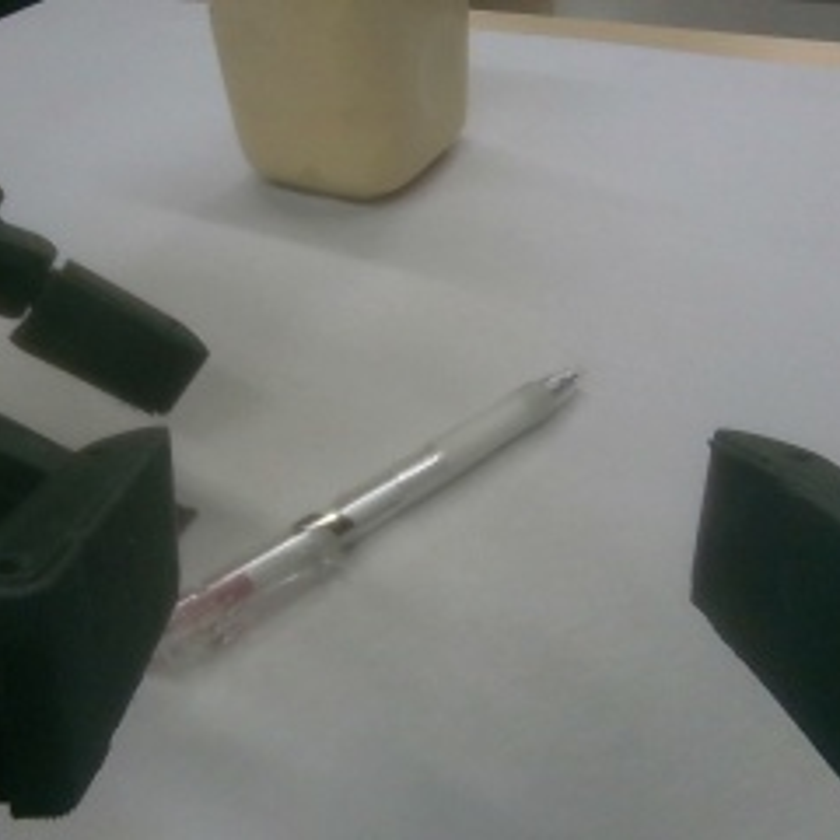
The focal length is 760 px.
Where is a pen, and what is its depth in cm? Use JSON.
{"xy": [397, 491], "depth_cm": 19.8}
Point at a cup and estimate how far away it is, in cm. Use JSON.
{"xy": [341, 85], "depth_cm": 27.9}
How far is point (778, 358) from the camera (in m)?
0.23
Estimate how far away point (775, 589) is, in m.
0.09
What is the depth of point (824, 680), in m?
0.08
